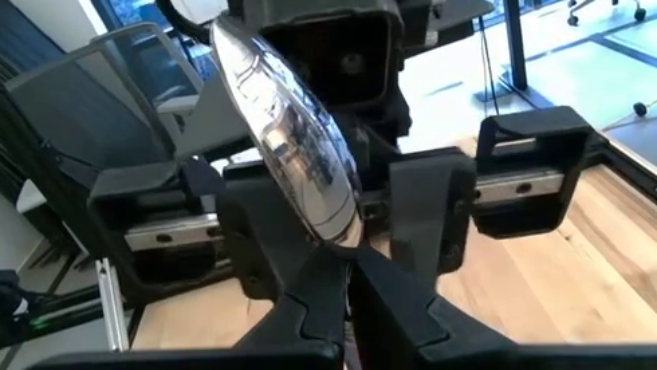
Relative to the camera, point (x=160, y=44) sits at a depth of 1.9 meters.
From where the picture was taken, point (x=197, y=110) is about 1.3 meters away.
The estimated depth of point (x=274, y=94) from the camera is 0.1 meters.
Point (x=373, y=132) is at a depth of 0.2 meters.
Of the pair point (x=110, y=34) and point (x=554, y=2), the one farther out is point (x=554, y=2).
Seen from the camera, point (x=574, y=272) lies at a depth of 0.5 meters.
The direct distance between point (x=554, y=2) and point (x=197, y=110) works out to 3.2 meters.
